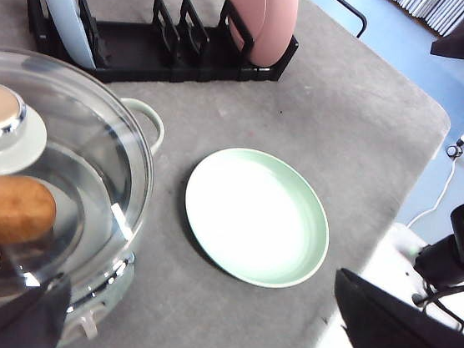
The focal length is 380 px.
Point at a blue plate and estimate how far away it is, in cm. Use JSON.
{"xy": [68, 24], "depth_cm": 44.1}
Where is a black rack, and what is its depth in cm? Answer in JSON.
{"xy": [173, 58], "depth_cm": 59.2}
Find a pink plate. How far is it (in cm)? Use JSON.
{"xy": [268, 24], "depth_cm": 56.5}
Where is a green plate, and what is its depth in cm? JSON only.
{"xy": [257, 218], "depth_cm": 52.1}
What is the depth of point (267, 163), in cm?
56.6
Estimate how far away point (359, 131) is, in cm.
70.5
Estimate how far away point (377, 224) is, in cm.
59.0
